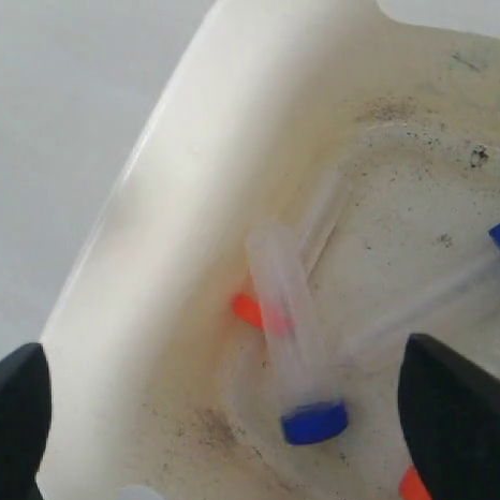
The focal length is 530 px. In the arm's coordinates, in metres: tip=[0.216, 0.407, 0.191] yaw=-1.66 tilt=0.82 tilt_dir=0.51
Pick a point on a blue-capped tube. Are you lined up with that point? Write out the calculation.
Blue-capped tube: at (295, 342)
Going straight down, the gripper lands at: (405, 390)
Error right in the image ≈ -0.060 m
Error up in the image ≈ 0.026 m
Image right, in the arm's axes = (cos(yaw), sin(yaw)) = (cos(-1.66), sin(-1.66)) = (-0.089, -0.996)
Image up, in the arm's axes = (-sin(yaw), cos(yaw)) = (0.996, -0.089)
Move = error right × image right + error up × image up = -0.060 × (-0.089, -0.996) + 0.026 × (0.996, -0.089) = (0.031, 0.057) m
Target = tip + move = (0.216, 0.407) + (0.031, 0.057) = (0.247, 0.464) m
Length of the move = √(0.031² + 0.057²) = 0.065 m
Lined up (within 0.02 m)? 0.065 ≥ 0.02, so no
